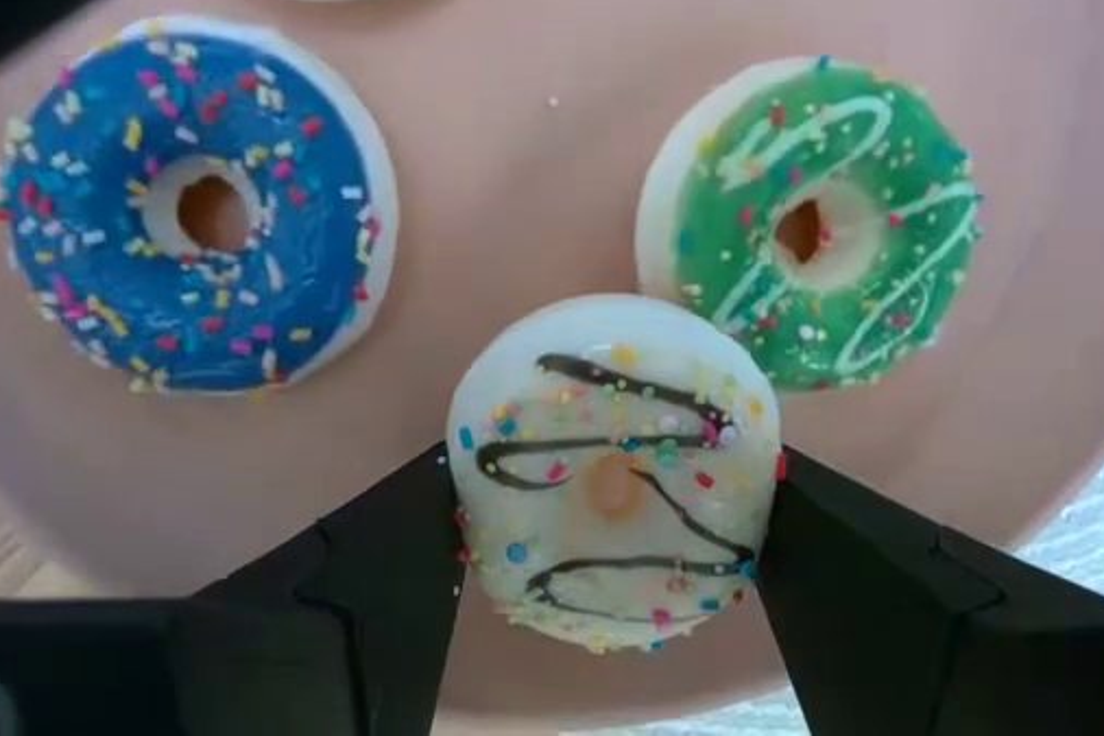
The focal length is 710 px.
(1) Please work out how wide the small blue donut @ (190,208) is.
Solution: 0.047 m
(2) Tell me how far into the scene the small green donut @ (817,226) sits, measured from the camera.
Solution: Estimated at 0.104 m.
(3) What's the 3D distance the small blue donut @ (190,208) to the small green donut @ (817,226)?
Solution: 0.088 m or so.
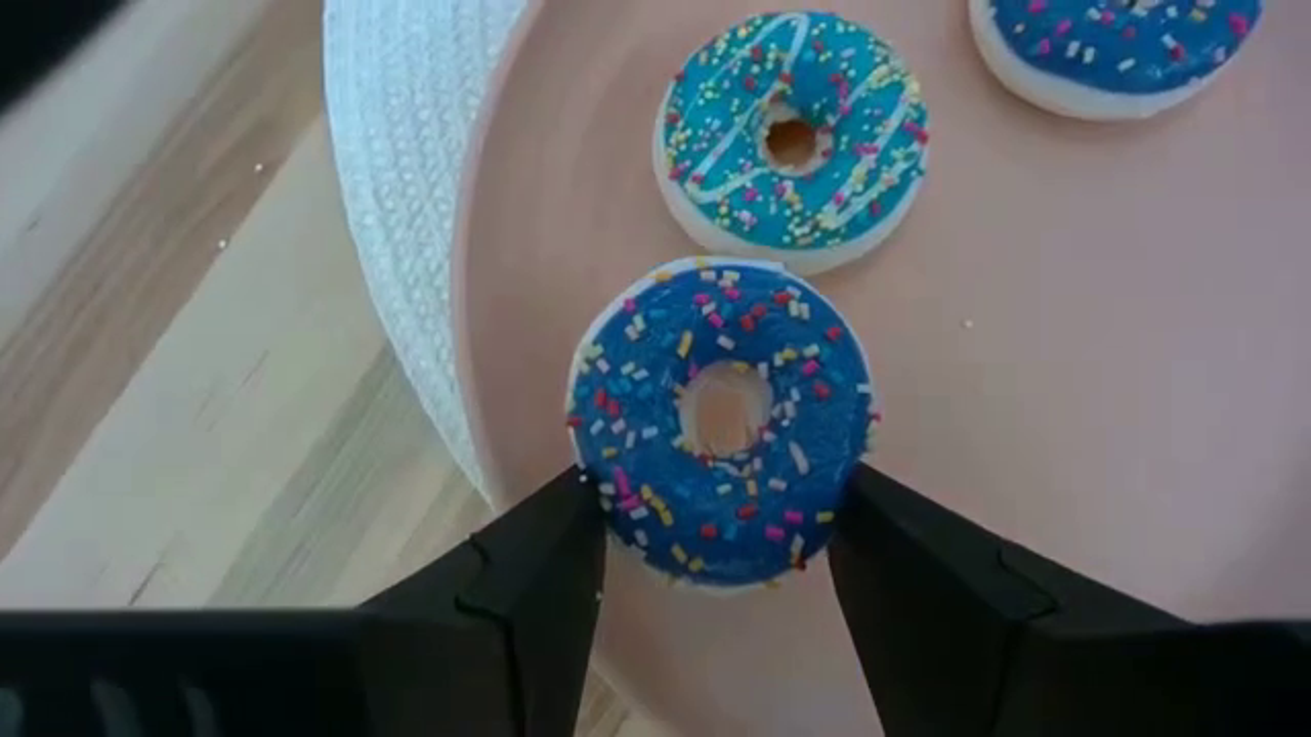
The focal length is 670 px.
(4) Please work out how wide the dark blue sprinkled donut @ (720,418) is.
Solution: 0.040 m
(5) Tell me how far into the scene the dark blue sprinkled donut @ (720,418) sits, measured from the camera.
Solution: Estimated at 0.093 m.
(6) What's the 3D distance the dark blue sprinkled donut @ (720,418) to the teal donut @ (789,140)?
Solution: 0.055 m or so.
